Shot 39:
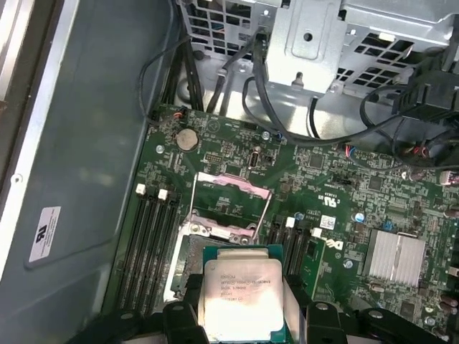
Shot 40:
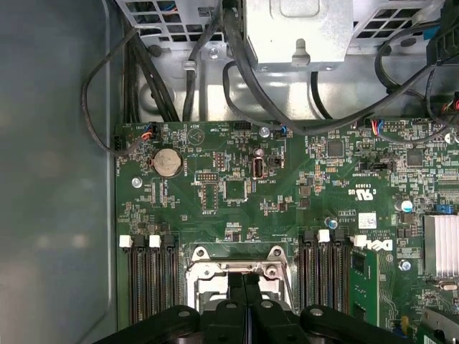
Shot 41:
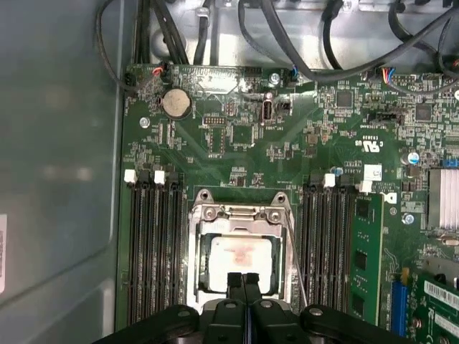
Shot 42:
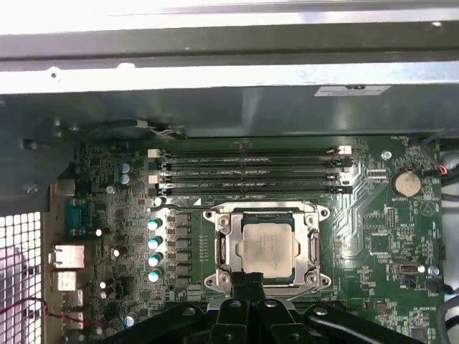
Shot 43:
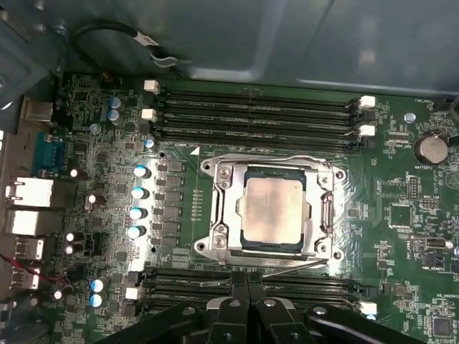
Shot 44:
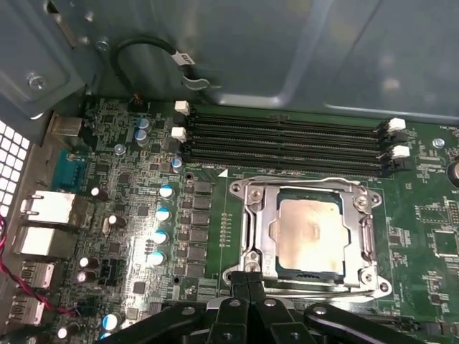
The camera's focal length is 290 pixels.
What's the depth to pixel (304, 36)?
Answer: 5.9 in.
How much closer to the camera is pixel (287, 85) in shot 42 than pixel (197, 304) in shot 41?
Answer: 4.5 in.
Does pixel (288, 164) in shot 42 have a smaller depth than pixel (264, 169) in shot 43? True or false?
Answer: False.
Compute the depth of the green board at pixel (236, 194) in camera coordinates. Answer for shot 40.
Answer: 8.2 in.
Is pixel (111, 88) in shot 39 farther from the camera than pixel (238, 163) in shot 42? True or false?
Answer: False.
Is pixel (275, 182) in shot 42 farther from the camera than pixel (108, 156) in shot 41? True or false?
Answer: True.
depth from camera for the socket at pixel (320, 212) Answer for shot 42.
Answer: 9.1 in.
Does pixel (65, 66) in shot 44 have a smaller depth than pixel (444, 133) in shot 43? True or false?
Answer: True.
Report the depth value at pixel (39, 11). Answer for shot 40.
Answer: 5.2 in.
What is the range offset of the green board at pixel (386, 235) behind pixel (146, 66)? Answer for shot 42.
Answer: 5.6 in.
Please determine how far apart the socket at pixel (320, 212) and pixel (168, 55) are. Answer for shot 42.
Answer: 7.3 in.
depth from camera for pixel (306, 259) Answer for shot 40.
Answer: 8.0 in.
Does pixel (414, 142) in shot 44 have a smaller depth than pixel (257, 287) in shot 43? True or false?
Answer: False.
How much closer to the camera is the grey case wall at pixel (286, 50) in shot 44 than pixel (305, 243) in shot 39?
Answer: 3.7 in.
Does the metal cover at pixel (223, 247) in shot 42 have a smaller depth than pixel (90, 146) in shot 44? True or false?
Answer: False.
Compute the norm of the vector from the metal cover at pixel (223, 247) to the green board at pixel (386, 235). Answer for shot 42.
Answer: 5.3 in.
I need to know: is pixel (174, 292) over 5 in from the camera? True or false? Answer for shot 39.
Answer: True.
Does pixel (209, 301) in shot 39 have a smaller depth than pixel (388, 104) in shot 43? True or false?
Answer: True.
